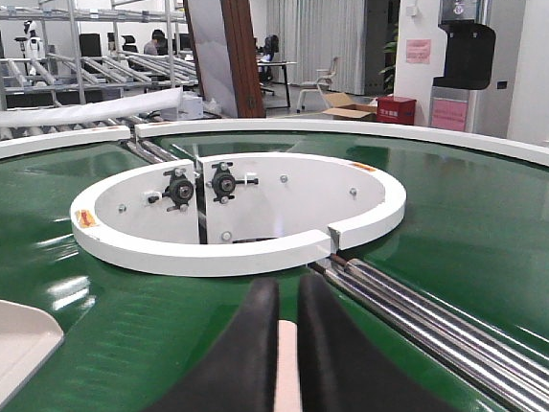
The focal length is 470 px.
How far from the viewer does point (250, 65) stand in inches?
83.15

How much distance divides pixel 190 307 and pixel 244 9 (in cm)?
174.8

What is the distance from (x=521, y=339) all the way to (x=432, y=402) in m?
0.56

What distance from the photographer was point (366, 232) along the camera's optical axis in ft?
2.53

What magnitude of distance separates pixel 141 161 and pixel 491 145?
1.00 meters

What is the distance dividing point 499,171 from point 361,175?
0.37m

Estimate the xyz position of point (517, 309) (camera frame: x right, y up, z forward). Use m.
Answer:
(0.310, -0.131, 0.604)

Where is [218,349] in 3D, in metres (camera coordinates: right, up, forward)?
(-0.010, -0.026, 0.086)

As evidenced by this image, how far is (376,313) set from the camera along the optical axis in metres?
0.60

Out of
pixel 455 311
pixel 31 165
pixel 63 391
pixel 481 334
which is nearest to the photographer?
pixel 63 391

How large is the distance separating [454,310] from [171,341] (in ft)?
1.16

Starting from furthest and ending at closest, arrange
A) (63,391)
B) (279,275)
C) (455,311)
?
(279,275) → (455,311) → (63,391)

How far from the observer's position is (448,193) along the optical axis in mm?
1037

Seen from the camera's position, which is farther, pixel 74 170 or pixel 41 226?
pixel 74 170

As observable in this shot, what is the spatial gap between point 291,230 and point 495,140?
68.1 cm

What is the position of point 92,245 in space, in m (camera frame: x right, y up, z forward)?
(-0.280, -0.061, 0.740)

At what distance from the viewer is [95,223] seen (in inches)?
30.73

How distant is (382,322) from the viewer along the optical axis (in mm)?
583

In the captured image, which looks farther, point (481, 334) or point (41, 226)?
point (41, 226)

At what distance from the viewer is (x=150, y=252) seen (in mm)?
683

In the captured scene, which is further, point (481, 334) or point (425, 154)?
point (425, 154)

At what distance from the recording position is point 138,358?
0.52 m

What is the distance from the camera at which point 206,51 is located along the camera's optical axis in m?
2.29
